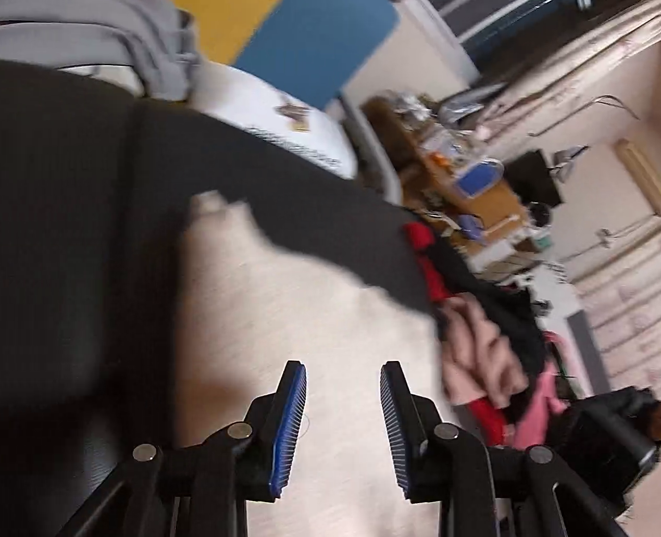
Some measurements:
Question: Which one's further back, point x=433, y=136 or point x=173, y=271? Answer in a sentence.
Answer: Point x=433, y=136 is further.

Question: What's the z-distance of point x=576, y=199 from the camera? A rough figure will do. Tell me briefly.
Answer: Maybe 229 cm.

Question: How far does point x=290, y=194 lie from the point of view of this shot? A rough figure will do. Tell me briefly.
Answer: Looks like 41 cm.

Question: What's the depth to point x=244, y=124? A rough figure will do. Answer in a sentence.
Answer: The camera is 61 cm from point x=244, y=124.

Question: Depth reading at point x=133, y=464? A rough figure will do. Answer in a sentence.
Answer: Point x=133, y=464 sits about 7 cm away.

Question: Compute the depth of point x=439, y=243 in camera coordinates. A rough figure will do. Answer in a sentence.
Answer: Its depth is about 65 cm.

